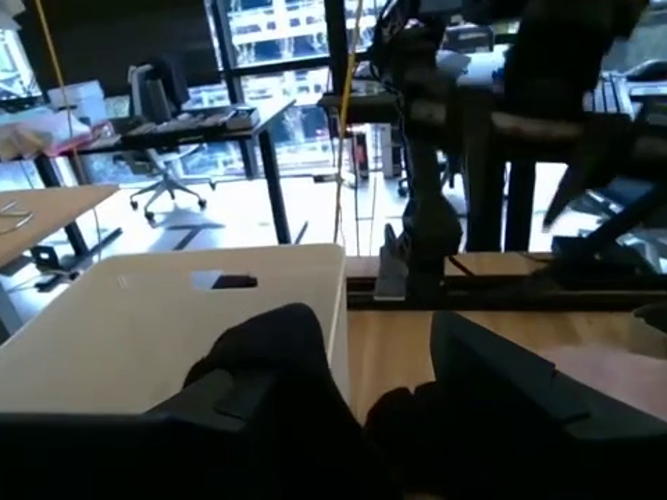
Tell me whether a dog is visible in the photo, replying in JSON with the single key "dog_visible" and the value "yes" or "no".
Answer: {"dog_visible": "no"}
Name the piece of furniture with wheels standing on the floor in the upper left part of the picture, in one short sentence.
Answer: It is an office chair on wheels.
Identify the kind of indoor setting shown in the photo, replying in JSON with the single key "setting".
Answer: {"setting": "office or lab workspace"}
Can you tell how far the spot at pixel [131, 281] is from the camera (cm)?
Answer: 54.0
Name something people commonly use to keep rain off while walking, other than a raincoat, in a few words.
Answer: An umbrella
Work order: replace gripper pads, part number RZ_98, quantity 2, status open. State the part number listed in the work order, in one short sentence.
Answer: The part number is RZ_98.
